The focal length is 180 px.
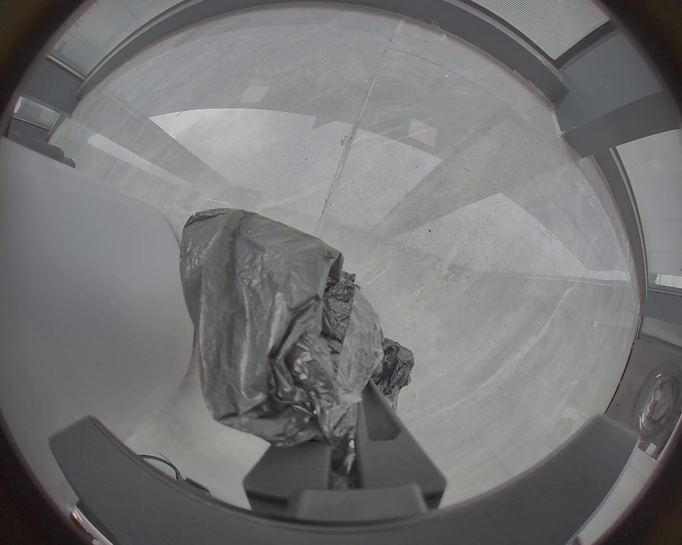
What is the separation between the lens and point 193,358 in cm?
12.0
